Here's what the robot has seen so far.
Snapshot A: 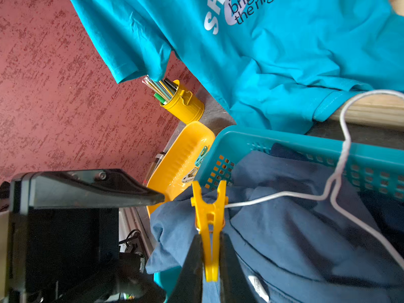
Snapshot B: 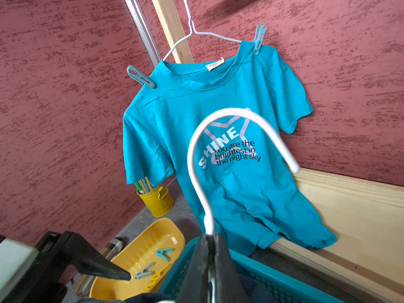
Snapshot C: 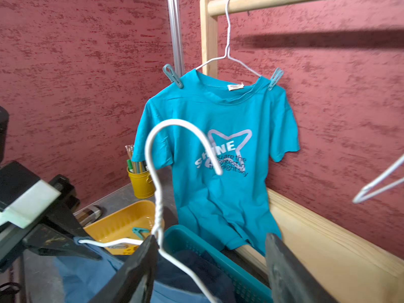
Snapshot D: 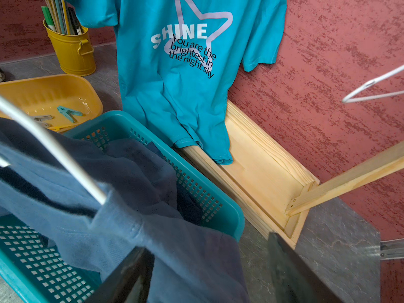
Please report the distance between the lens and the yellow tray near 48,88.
431 millimetres
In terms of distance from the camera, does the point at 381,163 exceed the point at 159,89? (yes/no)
No
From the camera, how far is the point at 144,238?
106 millimetres
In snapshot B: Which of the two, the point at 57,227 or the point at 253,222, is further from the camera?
The point at 57,227
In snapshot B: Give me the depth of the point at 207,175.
496 millimetres
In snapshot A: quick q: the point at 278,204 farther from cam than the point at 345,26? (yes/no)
No
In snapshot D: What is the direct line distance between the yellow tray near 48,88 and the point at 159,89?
264 millimetres
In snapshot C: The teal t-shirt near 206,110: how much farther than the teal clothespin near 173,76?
62 millimetres
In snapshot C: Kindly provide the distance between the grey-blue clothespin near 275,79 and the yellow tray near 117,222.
622 millimetres
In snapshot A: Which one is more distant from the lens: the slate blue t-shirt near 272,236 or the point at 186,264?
The slate blue t-shirt near 272,236
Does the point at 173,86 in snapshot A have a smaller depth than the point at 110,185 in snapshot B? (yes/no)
Yes
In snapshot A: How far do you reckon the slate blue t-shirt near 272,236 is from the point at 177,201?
154 millimetres
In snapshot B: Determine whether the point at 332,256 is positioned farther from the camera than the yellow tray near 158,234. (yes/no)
No
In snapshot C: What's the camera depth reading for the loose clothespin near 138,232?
552 millimetres
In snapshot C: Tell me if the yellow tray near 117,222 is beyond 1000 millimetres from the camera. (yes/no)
No
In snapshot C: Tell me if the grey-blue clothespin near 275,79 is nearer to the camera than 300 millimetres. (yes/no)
No
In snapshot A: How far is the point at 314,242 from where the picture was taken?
135 millimetres
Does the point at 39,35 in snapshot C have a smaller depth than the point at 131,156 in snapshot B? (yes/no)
No
